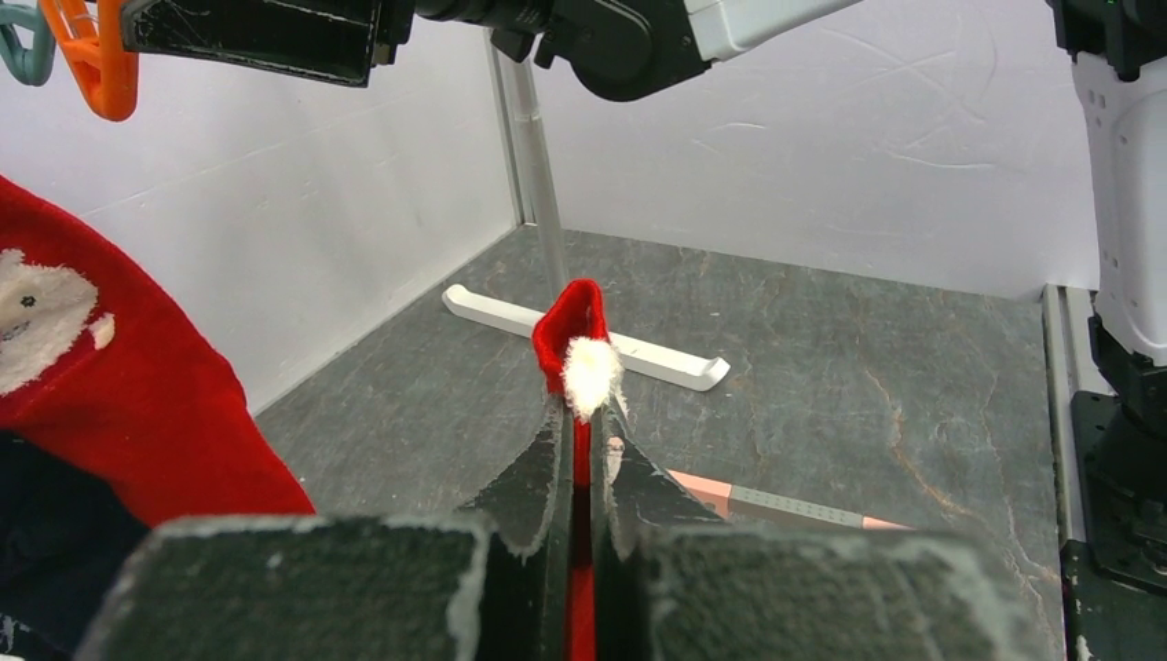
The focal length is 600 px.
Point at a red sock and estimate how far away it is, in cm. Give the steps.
Location: (119, 386)
Edge pixels: (70, 461), (181, 310)
Apparent size = sqrt((181 - 70)**2 + (461 - 310)**2) = 187 px
Actual size ~ 6.7 cm
Depth = focal length * actual size / apparent size = 600 * 6.7 / 187 = 21.5 cm
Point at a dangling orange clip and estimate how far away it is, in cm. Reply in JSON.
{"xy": [87, 33], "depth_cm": 21.5}
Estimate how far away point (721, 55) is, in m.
0.296
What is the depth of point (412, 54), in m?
0.744
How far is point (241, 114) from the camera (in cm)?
58.2
